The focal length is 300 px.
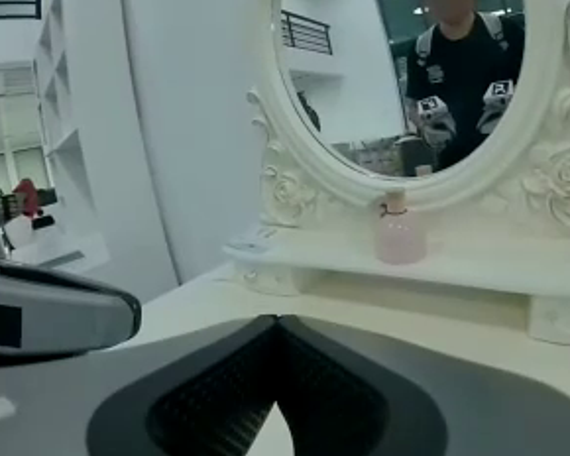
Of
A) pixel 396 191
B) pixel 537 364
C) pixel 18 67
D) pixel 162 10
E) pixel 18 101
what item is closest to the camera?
pixel 537 364

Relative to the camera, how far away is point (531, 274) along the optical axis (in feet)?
0.994

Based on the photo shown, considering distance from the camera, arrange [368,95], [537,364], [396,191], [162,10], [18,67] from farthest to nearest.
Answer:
[18,67] > [162,10] > [368,95] > [396,191] > [537,364]

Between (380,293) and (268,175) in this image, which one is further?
(268,175)

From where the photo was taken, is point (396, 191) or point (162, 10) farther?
point (162, 10)

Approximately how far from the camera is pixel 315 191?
0.591 m

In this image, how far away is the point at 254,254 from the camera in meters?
0.576

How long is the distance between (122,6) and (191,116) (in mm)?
669

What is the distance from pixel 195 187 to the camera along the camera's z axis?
950 millimetres

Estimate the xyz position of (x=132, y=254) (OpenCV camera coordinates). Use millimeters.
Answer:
(-585, 115, 1091)

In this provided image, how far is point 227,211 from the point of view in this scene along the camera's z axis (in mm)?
870

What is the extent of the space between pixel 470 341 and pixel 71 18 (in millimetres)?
1429

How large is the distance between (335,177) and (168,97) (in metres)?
0.694

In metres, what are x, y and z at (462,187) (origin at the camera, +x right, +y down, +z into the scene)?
(0.264, -0.053, 0.400)

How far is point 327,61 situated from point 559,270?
0.498 metres

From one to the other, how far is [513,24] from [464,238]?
33.0 centimetres

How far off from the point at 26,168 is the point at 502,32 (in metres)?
3.934

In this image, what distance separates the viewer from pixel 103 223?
0.994 meters

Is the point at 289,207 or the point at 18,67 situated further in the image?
the point at 18,67

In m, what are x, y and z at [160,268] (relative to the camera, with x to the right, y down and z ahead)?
(-0.508, 0.174, 1.182)

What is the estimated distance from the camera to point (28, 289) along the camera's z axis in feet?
0.377

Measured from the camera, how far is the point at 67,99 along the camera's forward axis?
97.9 centimetres

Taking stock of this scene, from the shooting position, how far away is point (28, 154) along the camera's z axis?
261.6 cm
